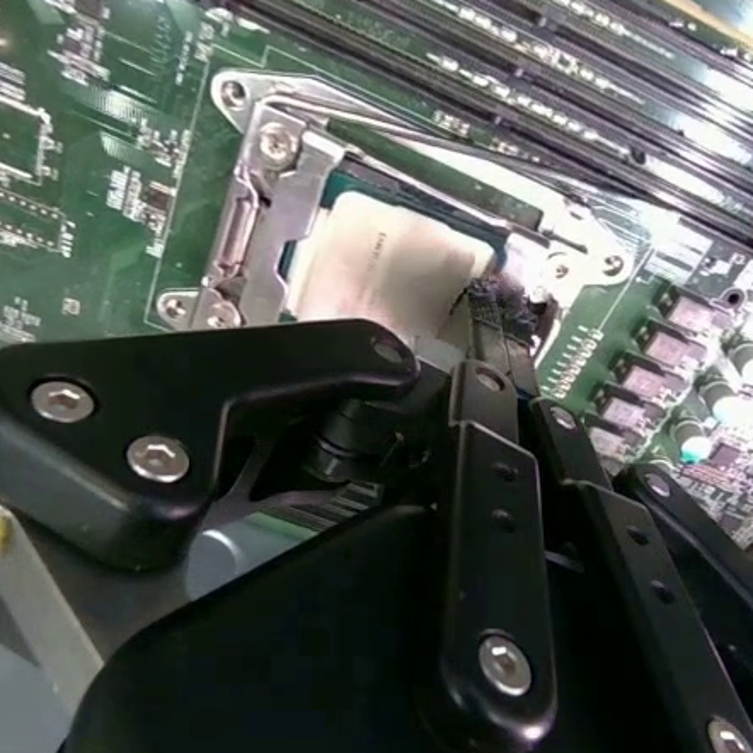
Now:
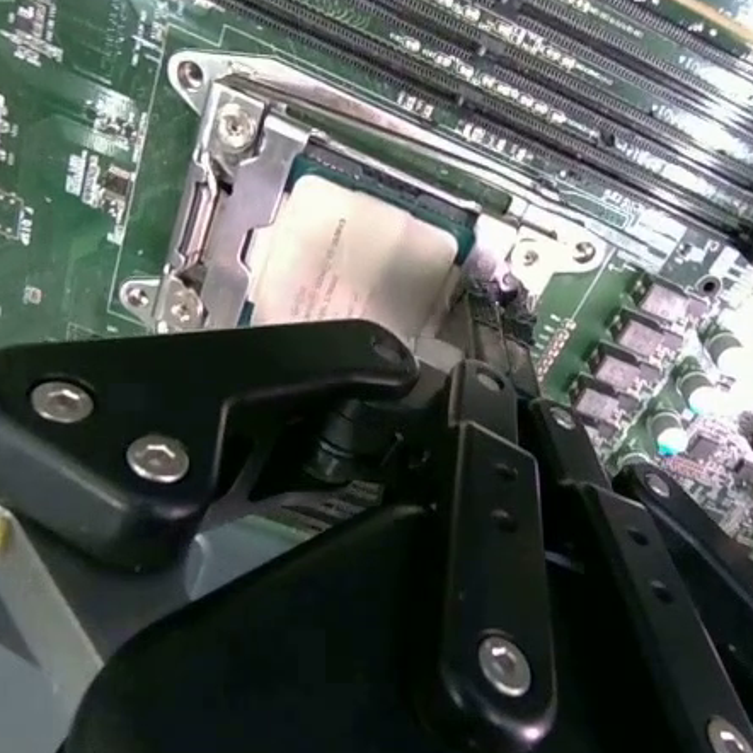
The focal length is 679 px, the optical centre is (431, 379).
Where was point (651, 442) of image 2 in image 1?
[675, 449]
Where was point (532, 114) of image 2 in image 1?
[565, 133]
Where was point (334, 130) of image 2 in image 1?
[372, 147]
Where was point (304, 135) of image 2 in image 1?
[340, 151]
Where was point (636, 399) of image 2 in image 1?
[660, 407]
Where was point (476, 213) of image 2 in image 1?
[507, 228]
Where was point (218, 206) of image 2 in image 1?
[258, 221]
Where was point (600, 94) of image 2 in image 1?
[632, 113]
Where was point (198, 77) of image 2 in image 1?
[241, 96]
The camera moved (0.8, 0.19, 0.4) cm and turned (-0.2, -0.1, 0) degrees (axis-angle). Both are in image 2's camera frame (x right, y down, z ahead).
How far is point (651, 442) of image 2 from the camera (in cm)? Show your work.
In image 1: (675, 449)
Lens distortion: small
Corrected for the turn = (675, 449) rotated by (0.2, 0.1, 0) degrees = (676, 447)
Disparity in x = 676 − 651 = 25 px
Pixels from centre = 676 − 431 = 245 px
Depth = (focal length × move right − pixels from centre × move ahead) ÷ disparity = (679 × 0.8 − 245 × 0.4) ÷ 25 = (543.2 − 98) ÷ 25 = 445.2 ÷ 25 = 17.8 cm
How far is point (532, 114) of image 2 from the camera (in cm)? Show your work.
In image 1: (565, 133)
Lens distortion: small
Corrected for the turn = (565, 133) rotated by (0.2, 0.1, 0) degrees = (566, 130)
Disparity in x = 566 − 532 = 34 px
Pixels from centre = 566 − 431 = 135 px
Depth = (focal length × move right − pixels from centre × move ahead) ÷ disparity = (679 × 0.8 − 135 × 0.4) ÷ 34 = (543.2 − 54) ÷ 34 = 489.2 ÷ 34 = 14.4 cm
